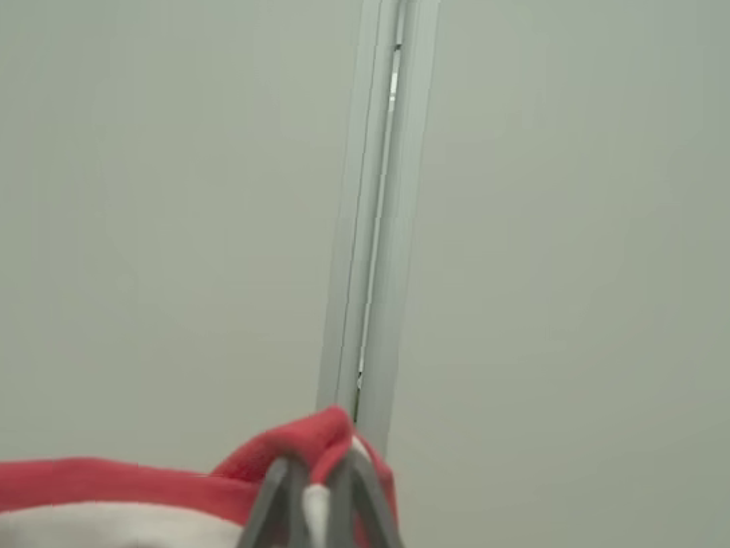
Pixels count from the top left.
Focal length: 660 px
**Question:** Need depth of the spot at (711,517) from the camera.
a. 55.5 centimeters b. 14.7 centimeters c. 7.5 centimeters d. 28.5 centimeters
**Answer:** a.

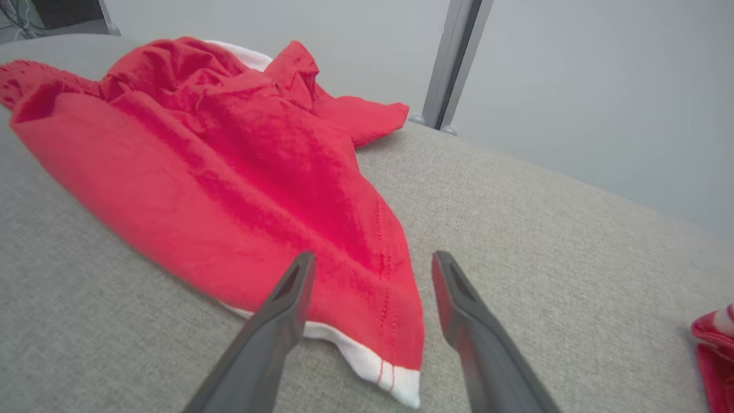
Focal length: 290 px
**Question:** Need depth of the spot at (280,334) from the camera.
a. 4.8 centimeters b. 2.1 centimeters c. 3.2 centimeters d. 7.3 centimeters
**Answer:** d.

